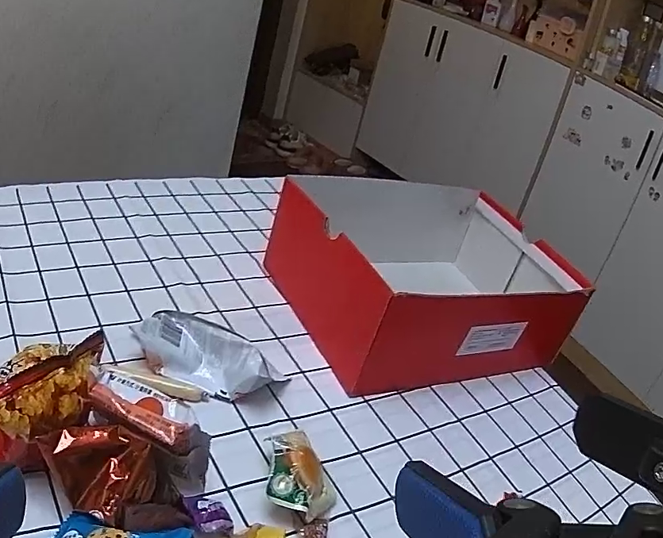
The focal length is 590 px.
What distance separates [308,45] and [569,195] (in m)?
1.797

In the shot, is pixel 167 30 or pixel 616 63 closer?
pixel 167 30

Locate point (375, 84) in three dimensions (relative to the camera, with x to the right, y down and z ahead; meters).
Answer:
(0.239, -0.896, 2.810)

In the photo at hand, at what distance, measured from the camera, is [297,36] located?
3.162m

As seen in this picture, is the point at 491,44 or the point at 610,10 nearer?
the point at 610,10

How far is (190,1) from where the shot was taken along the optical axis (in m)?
1.307

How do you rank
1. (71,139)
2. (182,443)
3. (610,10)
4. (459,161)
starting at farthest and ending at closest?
(459,161)
(610,10)
(71,139)
(182,443)

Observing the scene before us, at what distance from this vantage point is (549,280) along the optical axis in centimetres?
64.2

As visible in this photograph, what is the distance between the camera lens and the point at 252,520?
1.202 feet

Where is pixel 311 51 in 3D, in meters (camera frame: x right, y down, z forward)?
(-0.075, -1.246, 3.269)

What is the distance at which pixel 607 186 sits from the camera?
1.975 meters

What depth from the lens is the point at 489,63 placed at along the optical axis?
7.544 ft

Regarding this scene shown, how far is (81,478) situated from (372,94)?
2.738 meters

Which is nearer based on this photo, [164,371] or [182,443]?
[182,443]

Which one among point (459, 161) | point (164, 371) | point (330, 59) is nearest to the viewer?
point (164, 371)

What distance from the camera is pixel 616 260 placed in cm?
197.8

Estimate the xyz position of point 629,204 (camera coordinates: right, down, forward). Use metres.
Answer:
(1.065, -0.245, 1.916)

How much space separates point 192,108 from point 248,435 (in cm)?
121.1

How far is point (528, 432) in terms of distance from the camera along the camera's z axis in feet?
1.751

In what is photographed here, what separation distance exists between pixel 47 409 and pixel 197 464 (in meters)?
0.099

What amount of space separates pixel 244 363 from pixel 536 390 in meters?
0.324

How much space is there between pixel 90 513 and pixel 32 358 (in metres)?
0.105

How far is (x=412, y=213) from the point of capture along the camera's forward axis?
0.704 m
